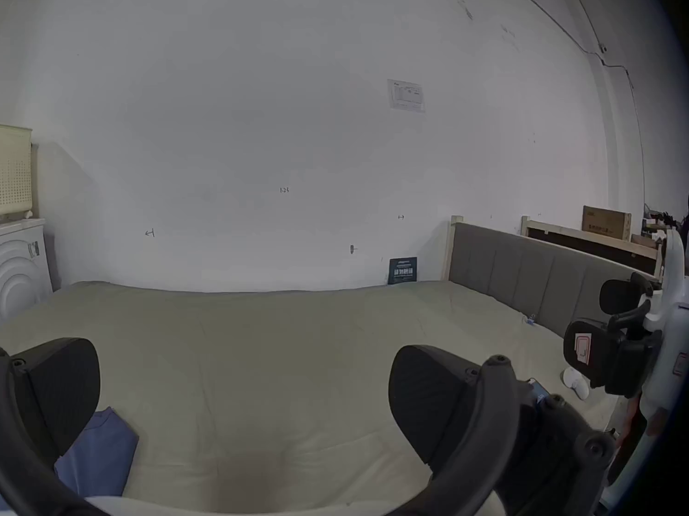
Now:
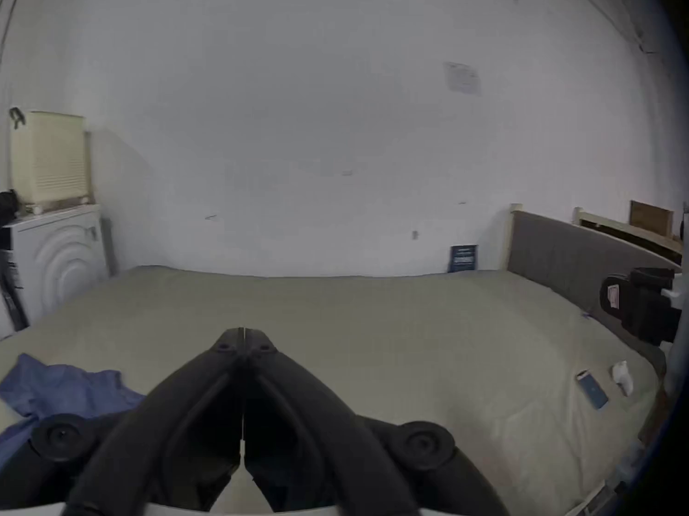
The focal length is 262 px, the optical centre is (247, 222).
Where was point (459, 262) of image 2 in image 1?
[399, 273]
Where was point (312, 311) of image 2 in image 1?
[245, 326]
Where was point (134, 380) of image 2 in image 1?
hidden
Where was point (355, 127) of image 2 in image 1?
[292, 145]
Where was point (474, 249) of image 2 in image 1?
[413, 261]
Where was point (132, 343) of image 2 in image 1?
hidden
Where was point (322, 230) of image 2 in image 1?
[259, 246]
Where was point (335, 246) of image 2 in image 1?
[272, 261]
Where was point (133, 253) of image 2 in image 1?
[75, 269]
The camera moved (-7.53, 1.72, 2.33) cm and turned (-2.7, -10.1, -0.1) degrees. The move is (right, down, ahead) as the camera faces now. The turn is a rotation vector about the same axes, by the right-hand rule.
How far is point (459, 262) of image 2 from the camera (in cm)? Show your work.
Same point in image 1: (399, 273)
Lens distortion: too large to triangulate
Depth: about 103.7 cm
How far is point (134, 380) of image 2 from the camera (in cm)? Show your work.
Same point in image 1: hidden, so can't triangulate
Depth: about 50.0 cm
